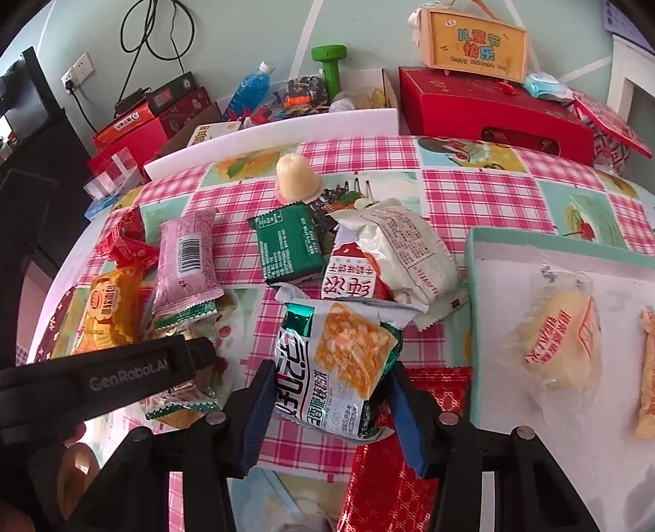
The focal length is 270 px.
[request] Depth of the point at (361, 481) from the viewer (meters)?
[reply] 0.100 meters
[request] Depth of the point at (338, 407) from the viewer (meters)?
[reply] 0.097 meters
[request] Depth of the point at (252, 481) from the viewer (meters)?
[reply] 0.114 meters
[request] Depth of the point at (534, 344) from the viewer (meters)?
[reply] 0.103 meters
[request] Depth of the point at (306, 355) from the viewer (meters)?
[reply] 0.101 meters
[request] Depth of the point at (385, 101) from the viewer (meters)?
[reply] 0.439 meters
